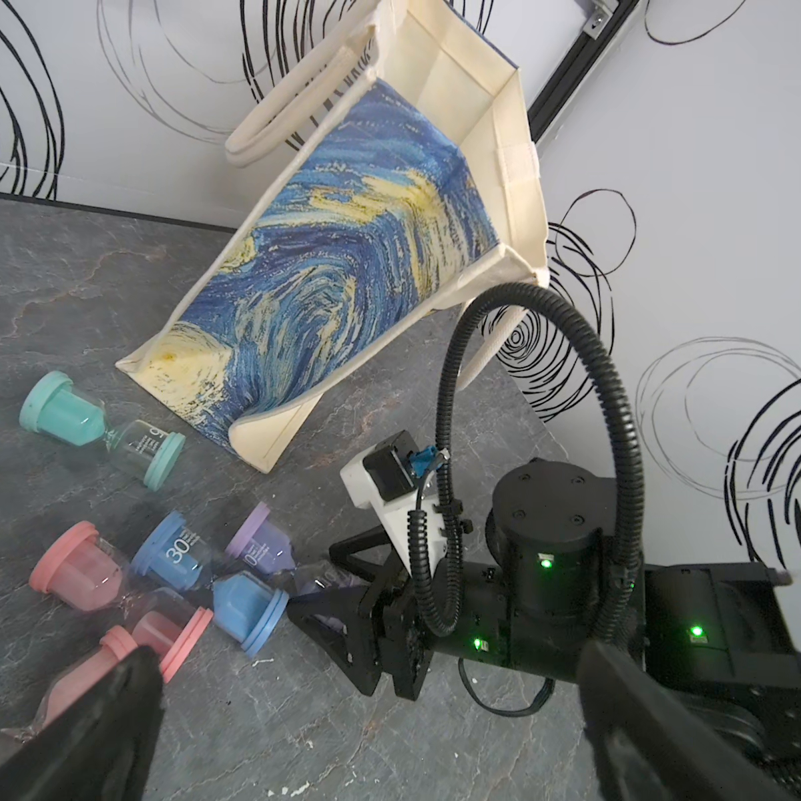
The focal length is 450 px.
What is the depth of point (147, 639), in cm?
26.3
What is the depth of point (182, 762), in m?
0.264
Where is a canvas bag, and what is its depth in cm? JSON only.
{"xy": [401, 215], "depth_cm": 28.8}
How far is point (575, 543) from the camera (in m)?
0.203
